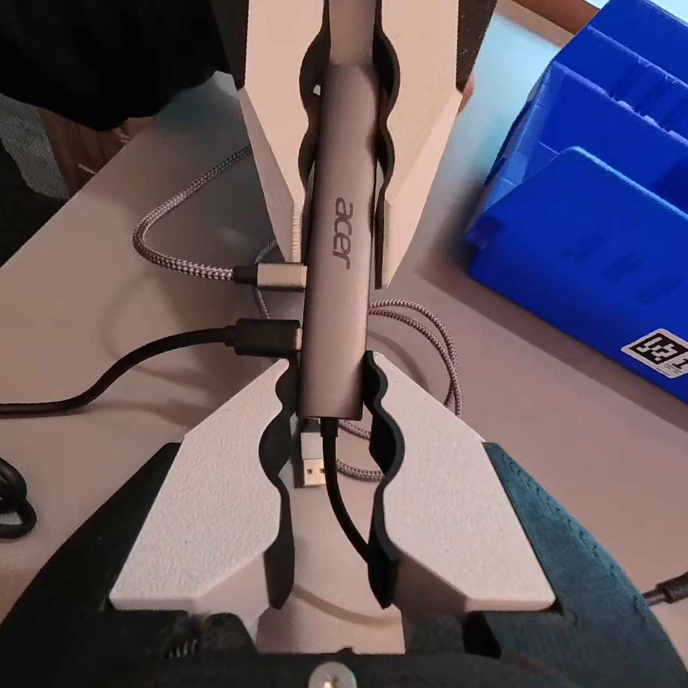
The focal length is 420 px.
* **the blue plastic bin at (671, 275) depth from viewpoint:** 231 millimetres
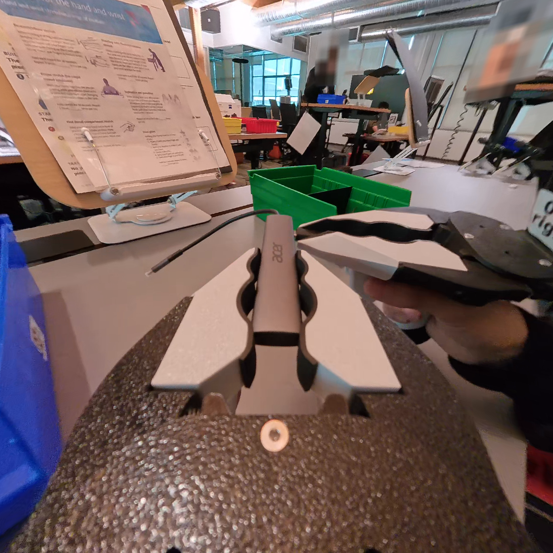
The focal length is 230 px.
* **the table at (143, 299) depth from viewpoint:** 312 millimetres
